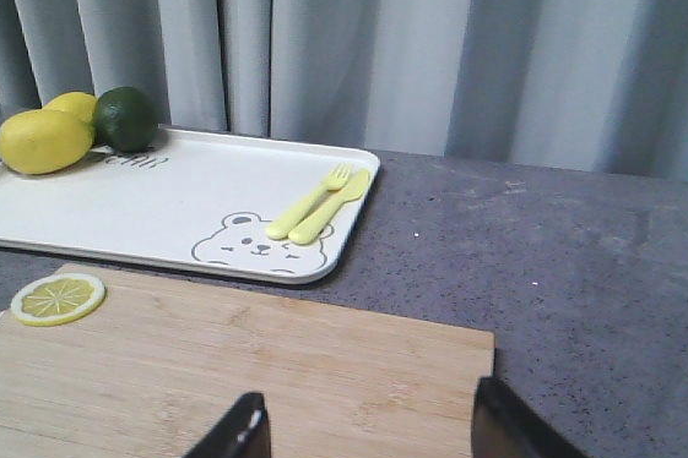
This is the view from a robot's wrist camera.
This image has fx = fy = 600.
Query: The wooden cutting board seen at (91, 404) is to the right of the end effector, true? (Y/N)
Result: N
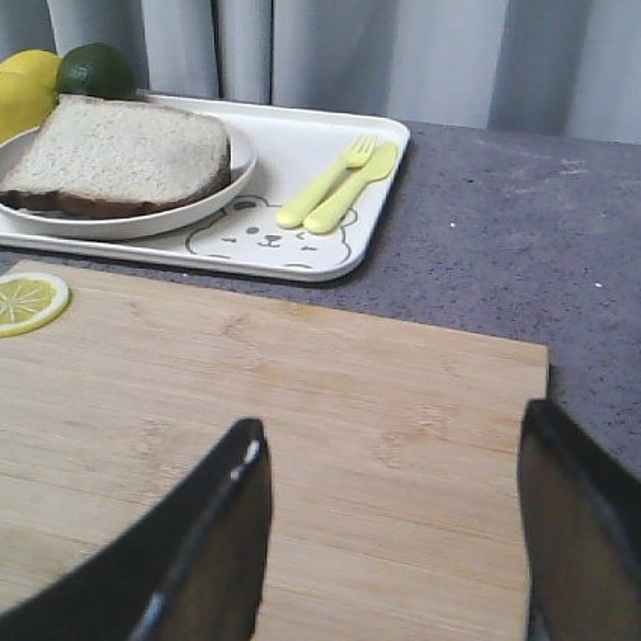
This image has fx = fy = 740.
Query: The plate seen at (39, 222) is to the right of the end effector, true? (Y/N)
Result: N
